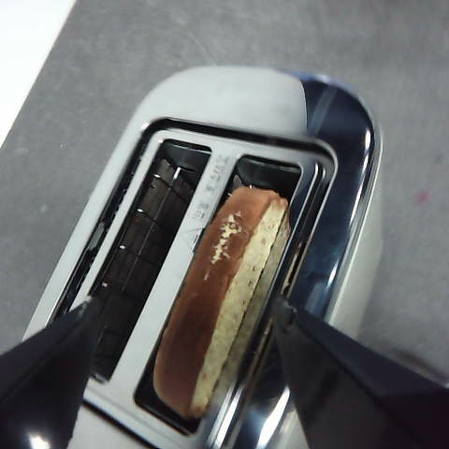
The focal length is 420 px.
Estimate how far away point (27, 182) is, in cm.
56.8
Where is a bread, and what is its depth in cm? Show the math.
Pixel: (232, 253)
Edge pixels: (170, 406), (258, 189)
Span in pixels = √((258 − 170)² + (406 − 189)²) = 234 px
Real span ≈ 9.8 cm
Distance = focal length × real span ÷ span in pixels = 420 × 9.8 ÷ 234 = 17.6 cm
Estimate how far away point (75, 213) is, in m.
0.515
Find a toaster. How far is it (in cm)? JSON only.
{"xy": [215, 130], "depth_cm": 25.3}
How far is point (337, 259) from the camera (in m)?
0.200
